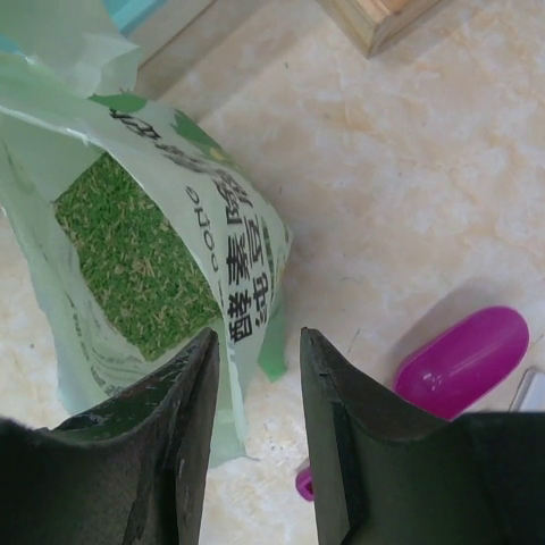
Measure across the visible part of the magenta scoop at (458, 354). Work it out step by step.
Real span ~ 5.8 cm
Opposite edges: (442, 333), (487, 392)
Span in pixels = sqrt((487 - 442)**2 + (392 - 333)**2) = 74 px
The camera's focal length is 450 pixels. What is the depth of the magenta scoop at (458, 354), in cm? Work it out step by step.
Distance from the camera = focal length * real span / span in pixels = 450 * 5.8 / 74 = 35.3 cm
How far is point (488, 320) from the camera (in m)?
0.344
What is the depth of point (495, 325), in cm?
34.3
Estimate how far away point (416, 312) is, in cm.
39.9
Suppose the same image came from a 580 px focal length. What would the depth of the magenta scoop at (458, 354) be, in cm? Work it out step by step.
Distance from the camera = focal length * real span / span in pixels = 580 * 5.8 / 74 = 45.5 cm
